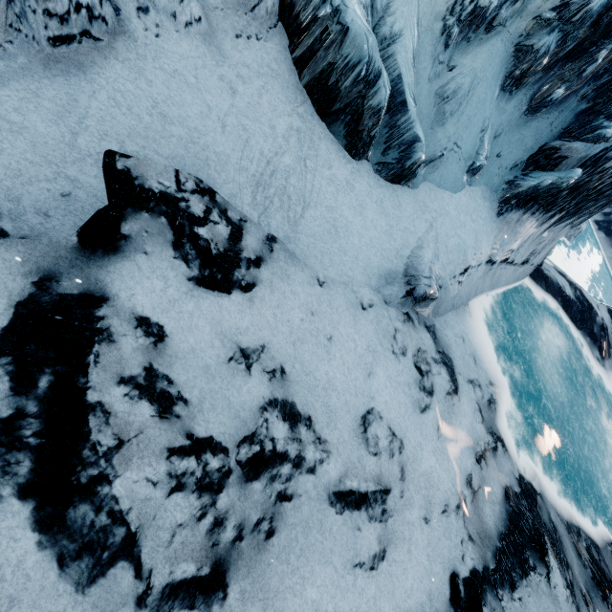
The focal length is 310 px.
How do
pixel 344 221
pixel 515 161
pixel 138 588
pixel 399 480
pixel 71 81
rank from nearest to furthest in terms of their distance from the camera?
1. pixel 138 588
2. pixel 71 81
3. pixel 399 480
4. pixel 344 221
5. pixel 515 161

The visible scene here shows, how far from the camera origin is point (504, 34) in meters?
7.29

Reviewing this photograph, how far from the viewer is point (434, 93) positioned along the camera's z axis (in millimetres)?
7492

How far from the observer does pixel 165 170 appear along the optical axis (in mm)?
4781

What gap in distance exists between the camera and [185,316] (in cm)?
452

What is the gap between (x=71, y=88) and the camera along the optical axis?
4.18 metres

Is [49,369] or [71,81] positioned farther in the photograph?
[71,81]

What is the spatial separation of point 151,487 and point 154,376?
1.26 m

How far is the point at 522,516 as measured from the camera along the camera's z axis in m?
7.73

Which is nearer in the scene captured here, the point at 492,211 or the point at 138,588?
the point at 138,588

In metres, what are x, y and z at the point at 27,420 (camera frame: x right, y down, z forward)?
(-2.92, 1.20, 3.21)

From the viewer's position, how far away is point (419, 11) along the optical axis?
21.2ft

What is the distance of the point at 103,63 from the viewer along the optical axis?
4.34 meters

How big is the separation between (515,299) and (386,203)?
394 inches

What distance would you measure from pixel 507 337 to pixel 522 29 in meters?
9.57

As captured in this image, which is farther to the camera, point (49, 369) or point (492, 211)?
point (492, 211)

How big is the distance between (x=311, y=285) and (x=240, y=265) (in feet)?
5.22

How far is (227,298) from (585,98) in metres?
11.3

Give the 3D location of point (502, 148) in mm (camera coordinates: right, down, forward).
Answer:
(5890, -4715, 9172)

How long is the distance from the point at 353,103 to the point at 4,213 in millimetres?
5908

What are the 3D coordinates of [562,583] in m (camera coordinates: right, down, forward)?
(6.10, 6.60, 7.27)

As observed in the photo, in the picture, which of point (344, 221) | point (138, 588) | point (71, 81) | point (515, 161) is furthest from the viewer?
point (515, 161)

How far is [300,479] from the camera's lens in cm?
476
